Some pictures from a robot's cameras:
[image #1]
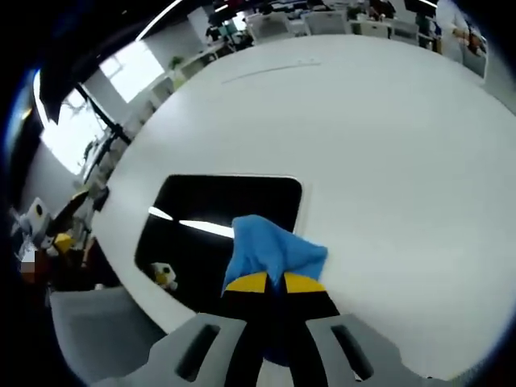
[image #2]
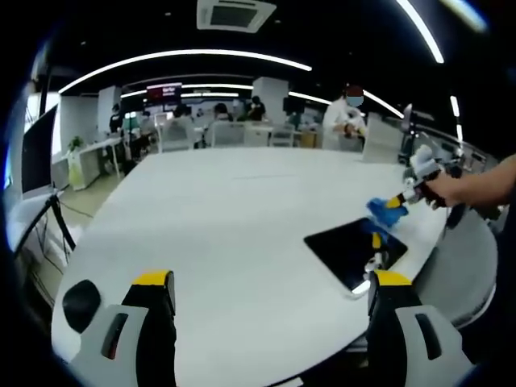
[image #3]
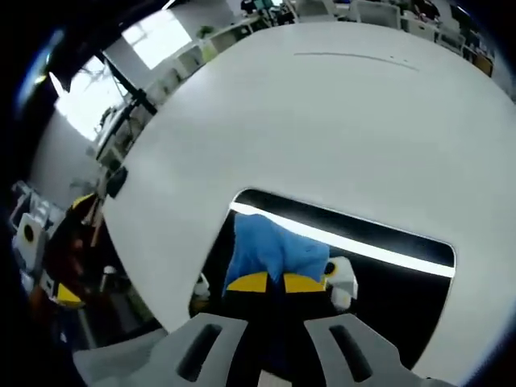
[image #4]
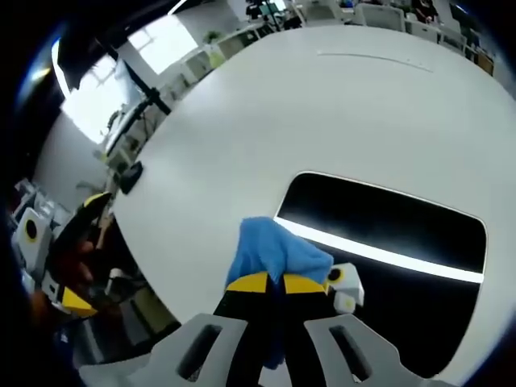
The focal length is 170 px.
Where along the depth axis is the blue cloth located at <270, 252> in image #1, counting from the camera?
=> 11cm
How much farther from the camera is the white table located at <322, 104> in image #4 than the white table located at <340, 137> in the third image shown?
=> 4cm
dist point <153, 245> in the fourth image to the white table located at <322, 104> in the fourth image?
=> 33cm
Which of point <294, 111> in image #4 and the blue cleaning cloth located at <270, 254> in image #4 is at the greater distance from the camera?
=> point <294, 111> in image #4
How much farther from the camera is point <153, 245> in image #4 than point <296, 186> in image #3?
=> 5cm
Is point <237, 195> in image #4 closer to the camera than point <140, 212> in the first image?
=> yes
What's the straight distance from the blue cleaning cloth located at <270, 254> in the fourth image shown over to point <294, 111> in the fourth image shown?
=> 20cm
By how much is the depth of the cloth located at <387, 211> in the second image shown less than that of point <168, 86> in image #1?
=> 305cm
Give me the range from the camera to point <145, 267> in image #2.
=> 23cm
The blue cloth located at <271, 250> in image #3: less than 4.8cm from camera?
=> no
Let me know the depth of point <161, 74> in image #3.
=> 290cm
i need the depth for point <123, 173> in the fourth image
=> 35cm
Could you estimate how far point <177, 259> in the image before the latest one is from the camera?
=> 17cm
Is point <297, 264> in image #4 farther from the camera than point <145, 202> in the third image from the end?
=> no
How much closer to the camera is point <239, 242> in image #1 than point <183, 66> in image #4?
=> 297cm
